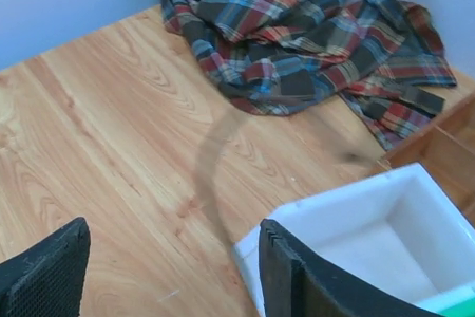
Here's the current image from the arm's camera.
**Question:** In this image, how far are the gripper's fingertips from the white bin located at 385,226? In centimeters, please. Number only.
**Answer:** 36.6

